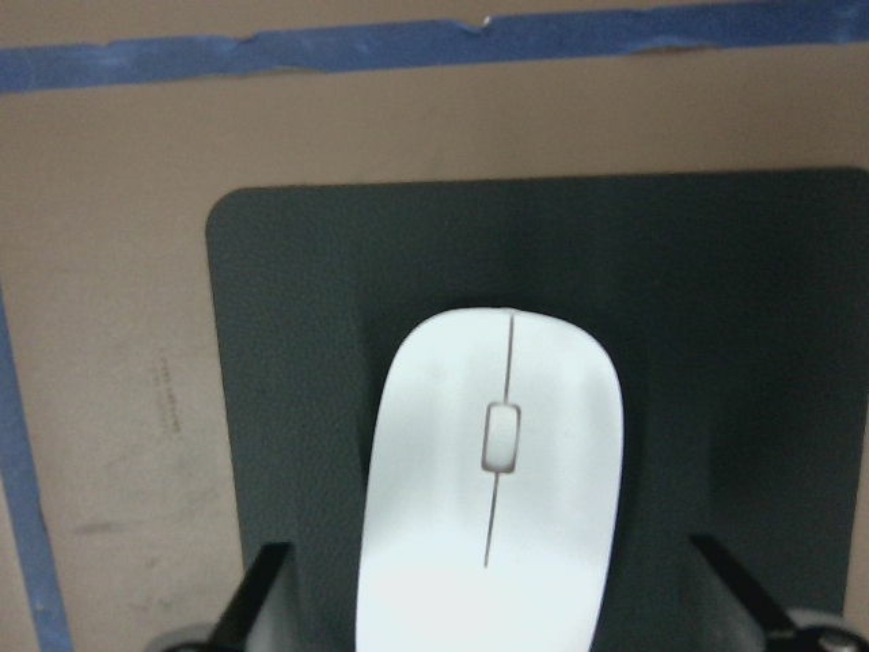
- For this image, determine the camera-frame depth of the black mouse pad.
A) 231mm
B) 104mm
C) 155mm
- C)
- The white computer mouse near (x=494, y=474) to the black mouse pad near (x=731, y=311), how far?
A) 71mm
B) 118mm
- A)
